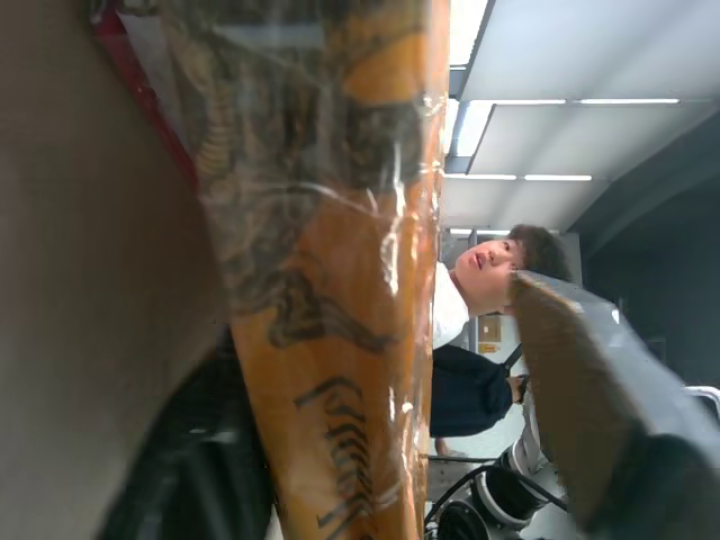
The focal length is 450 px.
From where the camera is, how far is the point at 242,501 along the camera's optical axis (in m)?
0.062

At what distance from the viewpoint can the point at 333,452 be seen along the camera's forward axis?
61 mm

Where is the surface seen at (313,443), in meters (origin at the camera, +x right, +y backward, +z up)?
(-0.006, -0.061, -0.024)

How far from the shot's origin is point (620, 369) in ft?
0.210

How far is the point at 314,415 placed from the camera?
0.060 meters

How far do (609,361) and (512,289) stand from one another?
4.0cm

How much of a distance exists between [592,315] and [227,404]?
60mm

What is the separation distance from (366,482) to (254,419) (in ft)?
0.060

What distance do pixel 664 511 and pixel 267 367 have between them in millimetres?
62

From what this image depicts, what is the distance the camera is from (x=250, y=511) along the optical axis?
0.063 m

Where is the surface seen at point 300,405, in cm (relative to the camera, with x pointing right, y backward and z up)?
(-0.8, -6.0, -1.8)

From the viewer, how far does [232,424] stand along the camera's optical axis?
0.194ft

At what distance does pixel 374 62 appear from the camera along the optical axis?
0.202ft

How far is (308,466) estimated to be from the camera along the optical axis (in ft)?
0.204

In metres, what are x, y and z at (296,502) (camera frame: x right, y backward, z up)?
(-0.009, -0.065, -0.034)

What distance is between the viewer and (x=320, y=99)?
6.4 cm
